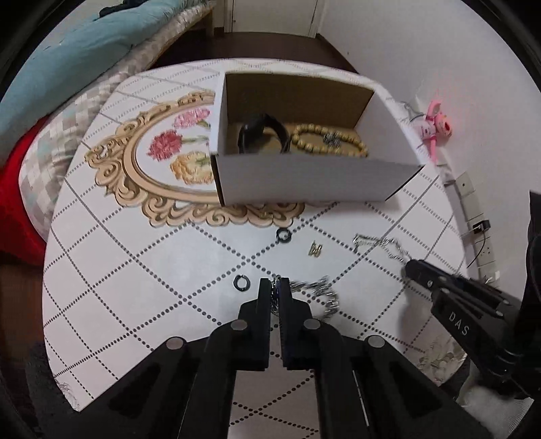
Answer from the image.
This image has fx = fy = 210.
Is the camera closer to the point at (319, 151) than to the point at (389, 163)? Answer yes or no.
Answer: no
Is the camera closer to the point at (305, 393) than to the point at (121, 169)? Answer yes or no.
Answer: yes
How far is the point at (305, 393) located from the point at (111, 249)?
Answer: 219 mm
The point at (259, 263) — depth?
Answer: 169 mm
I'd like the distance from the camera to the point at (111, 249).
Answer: 153 mm
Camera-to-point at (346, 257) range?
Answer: 180 mm
